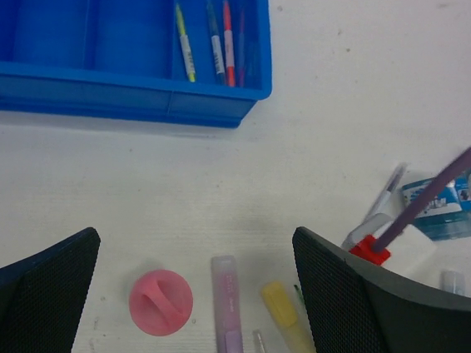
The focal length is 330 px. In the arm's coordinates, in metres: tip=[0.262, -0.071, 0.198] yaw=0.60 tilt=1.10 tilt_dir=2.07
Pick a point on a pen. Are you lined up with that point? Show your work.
Pen: at (230, 44)
Where the gripper would land if it went straight down: (162, 265)
Error right in the image ~ 0.067 m
Error up in the image ~ 0.254 m
Image right, in the arm's axes = (cos(yaw), sin(yaw)) = (cos(0.60), sin(0.60)) = (0.825, 0.565)
Image up, in the arm's axes = (-sin(yaw), cos(yaw)) = (-0.565, 0.825)
Move = error right * image right + error up * image up = 0.067 * (0.825, 0.565) + 0.254 * (-0.565, 0.825) = (-0.088, 0.247) m
New position = tip + move = (0.262, -0.071) + (-0.088, 0.247) = (0.174, 0.176) m
Length of the move = sqrt((-0.088)**2 + 0.247**2) = 0.262 m
Lined up (within 0.02 m)? 0.262 >= 0.02, so no
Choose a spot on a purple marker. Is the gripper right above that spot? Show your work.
Purple marker: at (224, 265)
Where the gripper would land if it went straight down: (162, 265)
Error right in the image ~ 0.062 m
Error up in the image ~ 0.000 m
Image right, in the arm's axes = (cos(yaw), sin(yaw)) = (cos(0.60), sin(0.60)) = (0.825, 0.565)
Image up, in the arm's axes = (-sin(yaw), cos(yaw)) = (-0.565, 0.825)
Move = error right * image right + error up * image up = 0.062 * (0.825, 0.565) + 0.000 * (-0.565, 0.825) = (0.051, 0.035) m
New position = tip + move = (0.262, -0.071) + (0.051, 0.035) = (0.313, -0.036) m
Length of the move = sqrt(0.051**2 + 0.035**2) = 0.062 m
Lined up (within 0.02 m)? 0.062 >= 0.02, so no
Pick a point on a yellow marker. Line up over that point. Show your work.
Yellow marker: at (280, 305)
Where the gripper would land if it went straight down: (162, 265)
Error right in the image ~ 0.120 m
Error up in the image ~ -0.041 m
Image right, in the arm's axes = (cos(yaw), sin(yaw)) = (cos(0.60), sin(0.60)) = (0.825, 0.565)
Image up, in the arm's axes = (-sin(yaw), cos(yaw)) = (-0.565, 0.825)
Move = error right * image right + error up * image up = 0.120 * (0.825, 0.565) + (-0.041) * (-0.565, 0.825) = (0.122, 0.034) m
New position = tip + move = (0.262, -0.071) + (0.122, 0.034) = (0.384, -0.037) m
Length of the move = sqrt(0.122**2 + 0.034**2) = 0.127 m
Lined up already (within 0.02 m)? 0.127 >= 0.02, so no
